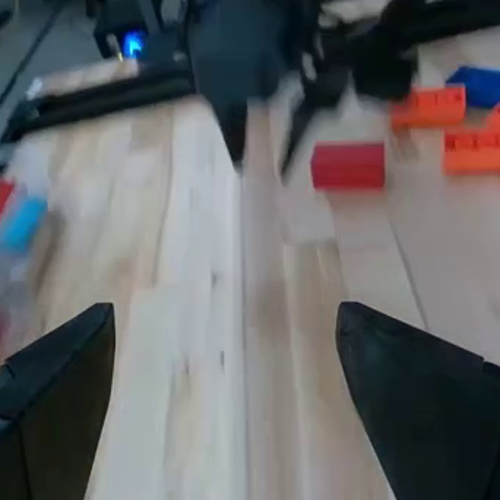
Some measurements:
**After rotating the photo 90 degrees counterclockwise, is the small orange-red block @ (432, 107) lower or higher than the small red block @ (347, 164)?**
higher

**If this photo were printed on thin paper and viewed through the back against a light, would the small red block @ (347, 164) appear to the right or left of the small orange-red block @ (432, 107)?**
right

